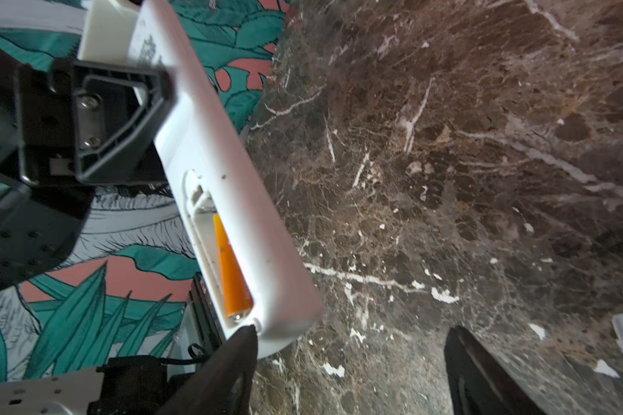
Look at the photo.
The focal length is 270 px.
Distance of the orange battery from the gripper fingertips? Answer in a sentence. I estimate 1.7 in.
